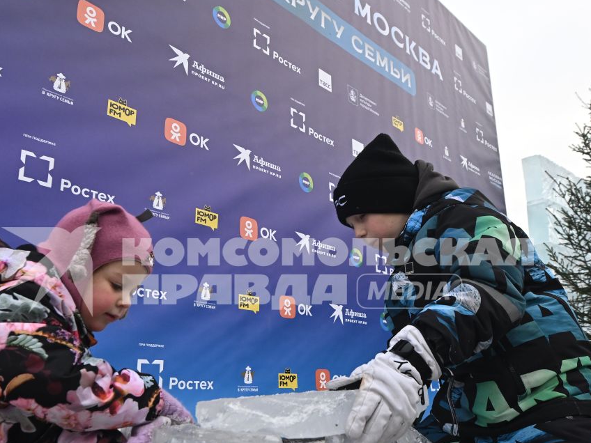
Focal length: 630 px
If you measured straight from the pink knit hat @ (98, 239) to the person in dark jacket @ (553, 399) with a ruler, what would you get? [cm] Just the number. 72.3
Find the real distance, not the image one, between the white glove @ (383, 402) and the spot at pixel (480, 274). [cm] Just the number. 28.6
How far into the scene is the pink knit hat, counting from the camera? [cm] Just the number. 97.2
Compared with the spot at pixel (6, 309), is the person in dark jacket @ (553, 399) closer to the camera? No
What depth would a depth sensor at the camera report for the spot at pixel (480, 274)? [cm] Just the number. 96.6
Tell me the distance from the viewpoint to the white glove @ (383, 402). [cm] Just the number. 81.2
